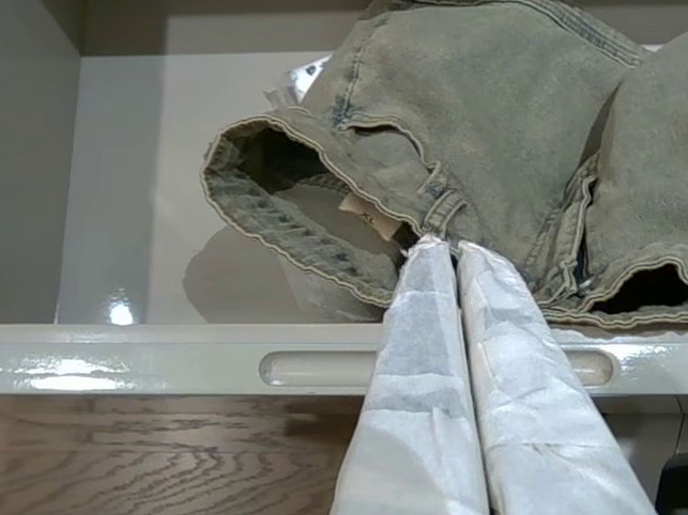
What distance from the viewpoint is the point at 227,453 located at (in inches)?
32.53

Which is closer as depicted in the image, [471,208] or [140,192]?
[471,208]

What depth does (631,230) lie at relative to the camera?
0.339m

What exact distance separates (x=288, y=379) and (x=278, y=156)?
5.09 inches

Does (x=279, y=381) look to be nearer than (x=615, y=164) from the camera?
Yes

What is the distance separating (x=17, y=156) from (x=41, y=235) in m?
0.053

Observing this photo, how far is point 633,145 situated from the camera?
0.385 meters

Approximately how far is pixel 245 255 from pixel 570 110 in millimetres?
232

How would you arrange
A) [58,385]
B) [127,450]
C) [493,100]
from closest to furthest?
[58,385] → [493,100] → [127,450]

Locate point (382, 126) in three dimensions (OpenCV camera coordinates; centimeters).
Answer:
(2.3, -7.6, 41.3)

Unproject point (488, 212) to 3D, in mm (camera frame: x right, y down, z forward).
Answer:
(80, -25, 382)

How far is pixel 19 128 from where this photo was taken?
0.441 m

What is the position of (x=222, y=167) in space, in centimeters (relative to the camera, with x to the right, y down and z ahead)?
(-5.8, -4.3, 34.2)

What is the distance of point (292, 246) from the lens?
13.05 inches

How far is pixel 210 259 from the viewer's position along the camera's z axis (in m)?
0.478

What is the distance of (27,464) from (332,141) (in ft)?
2.306

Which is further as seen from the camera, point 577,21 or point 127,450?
point 127,450

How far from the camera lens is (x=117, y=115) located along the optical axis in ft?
1.665

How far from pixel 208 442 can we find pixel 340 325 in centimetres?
58.6

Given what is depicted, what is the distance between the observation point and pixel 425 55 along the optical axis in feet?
1.373

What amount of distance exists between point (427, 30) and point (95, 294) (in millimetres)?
276

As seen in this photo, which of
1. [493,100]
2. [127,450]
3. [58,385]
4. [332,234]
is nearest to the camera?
[58,385]

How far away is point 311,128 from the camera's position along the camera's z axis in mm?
333
